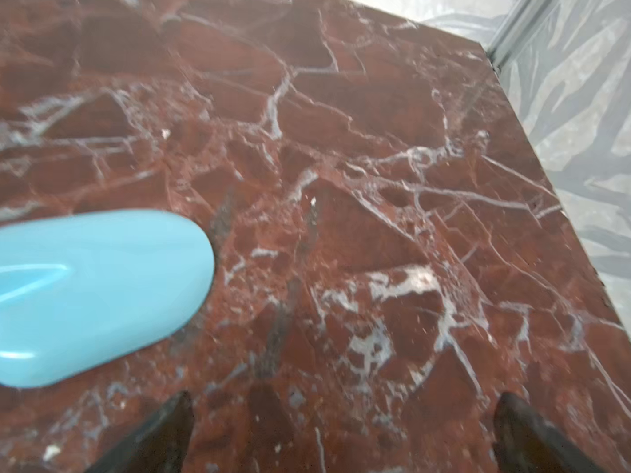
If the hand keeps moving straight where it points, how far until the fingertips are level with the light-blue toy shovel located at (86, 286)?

about 0.042 m

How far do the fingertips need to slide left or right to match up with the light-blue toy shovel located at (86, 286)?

left 0.104 m

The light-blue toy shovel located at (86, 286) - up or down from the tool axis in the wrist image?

up

